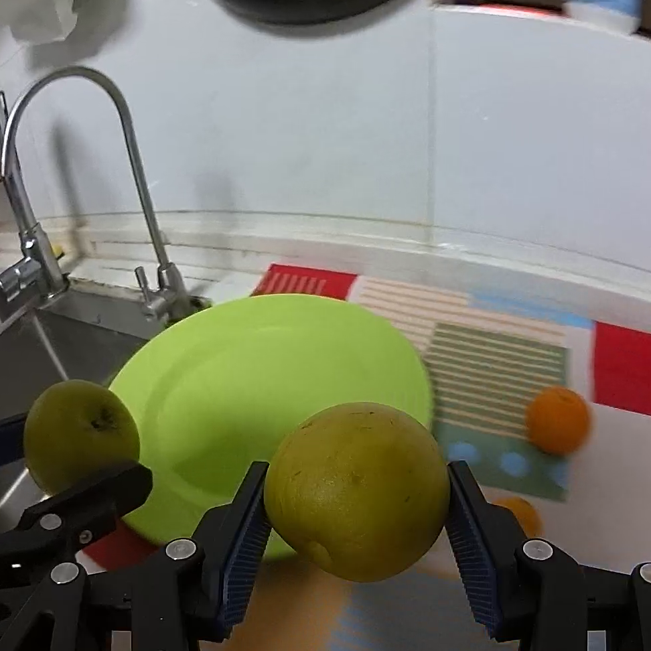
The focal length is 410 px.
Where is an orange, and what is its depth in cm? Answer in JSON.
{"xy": [558, 416], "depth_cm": 21.3}
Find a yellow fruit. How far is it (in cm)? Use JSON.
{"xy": [357, 483], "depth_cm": 8.7}
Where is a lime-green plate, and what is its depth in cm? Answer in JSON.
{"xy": [212, 395], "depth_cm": 26.9}
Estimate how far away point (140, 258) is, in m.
0.459
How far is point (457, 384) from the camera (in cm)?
27.4
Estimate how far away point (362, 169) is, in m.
0.319
